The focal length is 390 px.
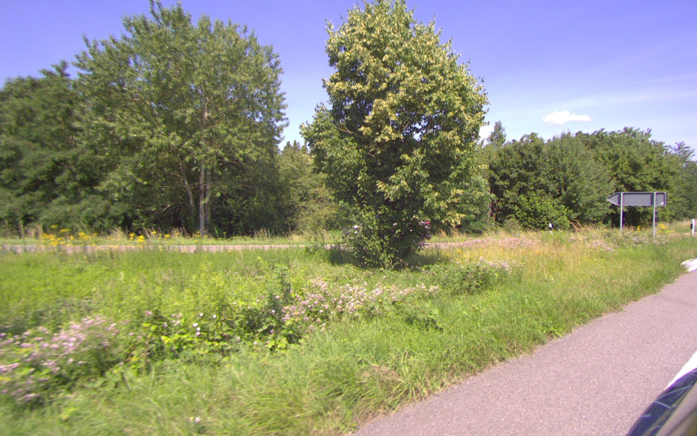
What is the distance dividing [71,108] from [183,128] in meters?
7.74

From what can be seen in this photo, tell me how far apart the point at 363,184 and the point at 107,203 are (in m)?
26.3

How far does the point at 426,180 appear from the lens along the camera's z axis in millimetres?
9002

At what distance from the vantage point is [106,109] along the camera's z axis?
23039 mm

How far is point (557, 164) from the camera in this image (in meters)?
35.4

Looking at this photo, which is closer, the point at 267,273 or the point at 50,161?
the point at 267,273

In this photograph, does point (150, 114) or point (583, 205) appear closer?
point (150, 114)

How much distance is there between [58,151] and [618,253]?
32.7m

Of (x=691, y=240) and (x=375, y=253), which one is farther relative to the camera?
(x=691, y=240)

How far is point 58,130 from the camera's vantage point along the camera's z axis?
27392mm

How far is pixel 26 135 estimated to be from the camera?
2726 cm

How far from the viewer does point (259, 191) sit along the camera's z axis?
109ft

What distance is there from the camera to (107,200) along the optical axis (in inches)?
1149

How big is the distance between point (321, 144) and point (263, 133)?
1851 cm

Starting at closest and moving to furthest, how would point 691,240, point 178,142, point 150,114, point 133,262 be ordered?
point 133,262, point 691,240, point 150,114, point 178,142

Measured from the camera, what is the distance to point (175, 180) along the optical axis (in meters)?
30.5

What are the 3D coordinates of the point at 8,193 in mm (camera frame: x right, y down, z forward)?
(-23865, -1653, 27627)

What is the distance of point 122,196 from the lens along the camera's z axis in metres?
30.5

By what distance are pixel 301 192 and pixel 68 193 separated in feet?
60.3

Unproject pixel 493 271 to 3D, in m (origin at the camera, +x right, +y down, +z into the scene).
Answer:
(2.78, 0.98, 7.49)

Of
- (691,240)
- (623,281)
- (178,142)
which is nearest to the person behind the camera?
(623,281)

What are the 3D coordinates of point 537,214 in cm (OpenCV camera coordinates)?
(1607, -28, 3304)

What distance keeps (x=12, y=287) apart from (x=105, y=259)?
3.18 metres
